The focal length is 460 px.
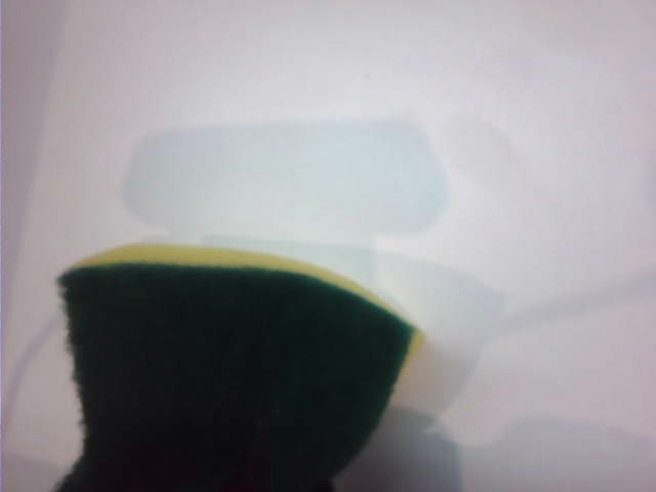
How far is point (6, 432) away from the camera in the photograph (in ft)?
0.44

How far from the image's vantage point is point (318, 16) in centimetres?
11.7

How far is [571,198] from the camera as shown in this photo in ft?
0.30

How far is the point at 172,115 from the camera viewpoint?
128 millimetres

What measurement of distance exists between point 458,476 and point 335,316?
0.04 metres

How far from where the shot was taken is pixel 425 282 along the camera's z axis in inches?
3.94

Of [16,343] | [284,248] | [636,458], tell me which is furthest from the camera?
[16,343]

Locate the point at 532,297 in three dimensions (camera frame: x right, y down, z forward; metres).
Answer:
(0.039, 0.011, 0.093)

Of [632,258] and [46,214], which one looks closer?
[632,258]

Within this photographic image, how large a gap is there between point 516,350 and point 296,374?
4.4 cm

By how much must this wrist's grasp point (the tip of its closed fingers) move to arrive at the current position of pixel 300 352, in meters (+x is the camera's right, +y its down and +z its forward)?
(0.003, -0.019, -0.015)

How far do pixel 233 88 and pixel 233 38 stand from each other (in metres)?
0.01

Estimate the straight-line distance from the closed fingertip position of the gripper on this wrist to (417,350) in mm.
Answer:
31

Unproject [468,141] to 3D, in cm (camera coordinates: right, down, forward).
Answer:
(2.9, -2.2, 10.1)

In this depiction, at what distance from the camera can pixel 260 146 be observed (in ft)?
0.39

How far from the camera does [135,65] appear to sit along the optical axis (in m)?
0.14

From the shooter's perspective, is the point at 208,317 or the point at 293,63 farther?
the point at 293,63

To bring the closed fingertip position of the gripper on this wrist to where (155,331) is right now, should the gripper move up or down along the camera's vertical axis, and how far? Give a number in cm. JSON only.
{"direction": "up", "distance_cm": 2.1}

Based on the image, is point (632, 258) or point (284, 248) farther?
point (284, 248)

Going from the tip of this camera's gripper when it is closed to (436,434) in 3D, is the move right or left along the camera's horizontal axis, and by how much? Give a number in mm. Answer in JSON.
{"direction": "right", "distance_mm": 30}

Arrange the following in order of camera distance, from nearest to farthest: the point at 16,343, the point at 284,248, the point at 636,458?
1. the point at 636,458
2. the point at 284,248
3. the point at 16,343

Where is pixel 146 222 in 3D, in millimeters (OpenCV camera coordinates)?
(-51, -6, 127)

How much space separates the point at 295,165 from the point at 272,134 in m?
0.01

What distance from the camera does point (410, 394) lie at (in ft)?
0.32

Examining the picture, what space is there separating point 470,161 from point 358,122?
2.8 cm

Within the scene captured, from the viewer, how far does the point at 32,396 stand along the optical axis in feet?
0.44
